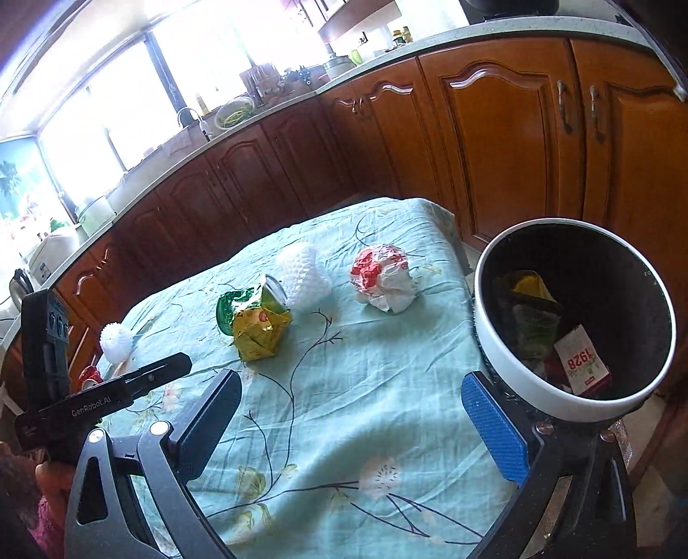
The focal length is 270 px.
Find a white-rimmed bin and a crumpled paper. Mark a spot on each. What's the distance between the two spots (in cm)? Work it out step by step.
White-rimmed bin: at (516, 369), depth ≈ 13.3 cm
Crumpled paper: at (382, 280), depth ≈ 22.5 cm
Offset in the image plane ≈ 9.3 cm
Depth offset = 22.5 - 13.3 = 9.2 cm
Distance = √(offset in the image plane² + depth offset²) = √(9.3² + 9.2²) = 13.1 cm
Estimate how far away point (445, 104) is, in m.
0.56
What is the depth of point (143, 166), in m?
1.34
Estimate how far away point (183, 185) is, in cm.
116.5
